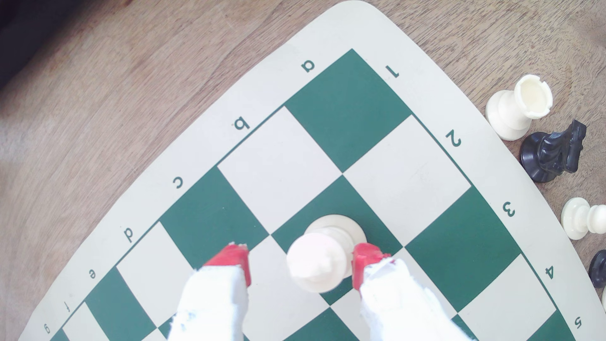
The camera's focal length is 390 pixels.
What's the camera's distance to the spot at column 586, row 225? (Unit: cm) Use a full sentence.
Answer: The spot at column 586, row 225 is at a depth of 12.0 cm.
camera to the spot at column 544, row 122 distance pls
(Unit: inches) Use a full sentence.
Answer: Along the camera's viewing axis, the spot at column 544, row 122 is 5.7 in out.
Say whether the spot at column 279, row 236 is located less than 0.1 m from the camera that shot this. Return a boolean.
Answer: false
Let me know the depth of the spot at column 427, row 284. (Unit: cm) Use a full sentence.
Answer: The camera sees the spot at column 427, row 284 at a depth of 14.4 cm.
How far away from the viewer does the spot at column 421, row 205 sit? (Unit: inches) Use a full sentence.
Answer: The distance from the camera to the spot at column 421, row 205 is 5.8 in.
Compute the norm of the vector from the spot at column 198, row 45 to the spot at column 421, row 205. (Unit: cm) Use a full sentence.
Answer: A string stretched from the spot at column 198, row 45 to the spot at column 421, row 205 would measure 12.4 cm.
